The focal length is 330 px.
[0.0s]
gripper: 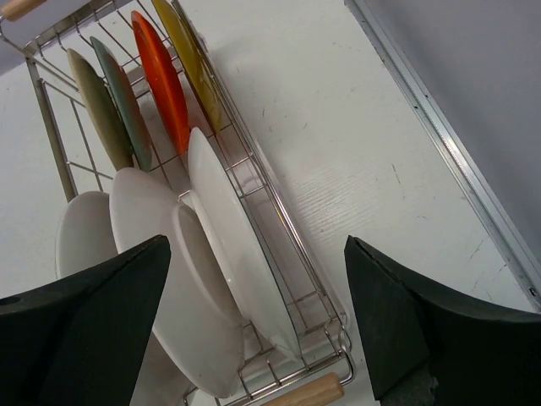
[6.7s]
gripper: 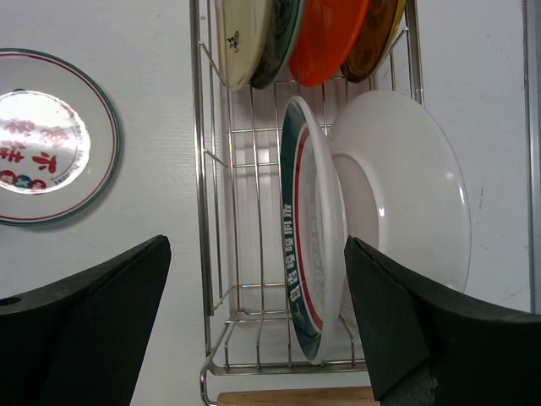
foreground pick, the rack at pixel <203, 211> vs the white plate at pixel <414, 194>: The white plate
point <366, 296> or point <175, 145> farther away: Point <175, 145>
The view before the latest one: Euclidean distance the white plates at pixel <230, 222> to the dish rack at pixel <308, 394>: 11.4 cm
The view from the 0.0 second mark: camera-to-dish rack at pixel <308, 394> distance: 19.6 cm
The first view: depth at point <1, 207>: 50.8 cm
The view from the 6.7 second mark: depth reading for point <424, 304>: 7.6 cm
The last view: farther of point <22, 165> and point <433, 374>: Point <22, 165>
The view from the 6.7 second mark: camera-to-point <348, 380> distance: 38.5 cm
